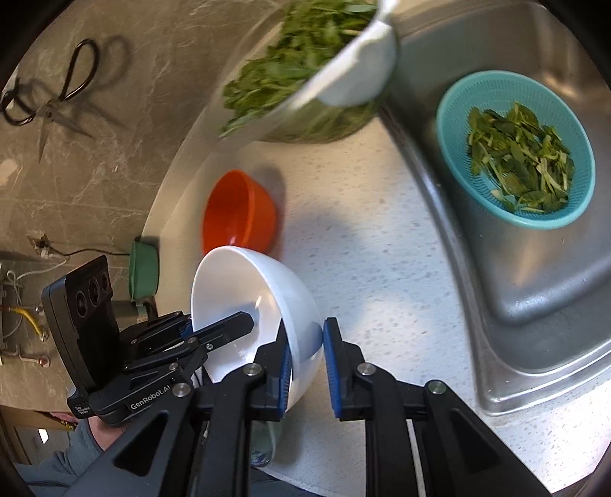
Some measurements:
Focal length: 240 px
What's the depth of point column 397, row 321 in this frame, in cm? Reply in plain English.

From the lens, point column 397, row 321 is about 15.8cm away.

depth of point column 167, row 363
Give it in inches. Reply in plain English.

Point column 167, row 363 appears at a camera distance of 4.9in.

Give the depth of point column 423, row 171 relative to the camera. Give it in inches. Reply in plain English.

The range from the camera to point column 423, row 171 is 6.3in.

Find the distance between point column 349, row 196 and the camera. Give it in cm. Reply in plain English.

From the viewpoint of this photo, point column 349, row 196 is 19.1cm away.

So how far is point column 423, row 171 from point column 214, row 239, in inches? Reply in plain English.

A string stretched from point column 423, row 171 to point column 214, row 239 would measure 9.5in.

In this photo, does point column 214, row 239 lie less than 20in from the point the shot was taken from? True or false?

true

